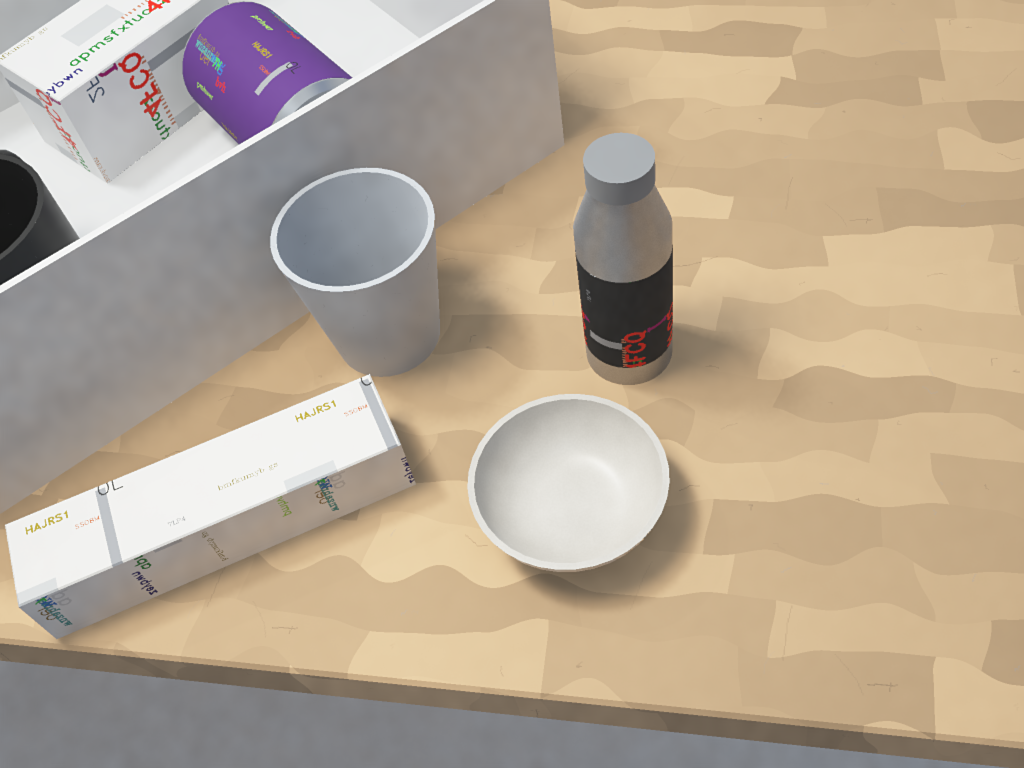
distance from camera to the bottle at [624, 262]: 48 centimetres
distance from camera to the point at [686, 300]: 58 centimetres
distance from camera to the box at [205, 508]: 50 centimetres
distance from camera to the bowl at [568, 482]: 52 centimetres
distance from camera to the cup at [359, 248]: 58 centimetres
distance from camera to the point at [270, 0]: 78 centimetres
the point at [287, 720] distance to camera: 139 centimetres
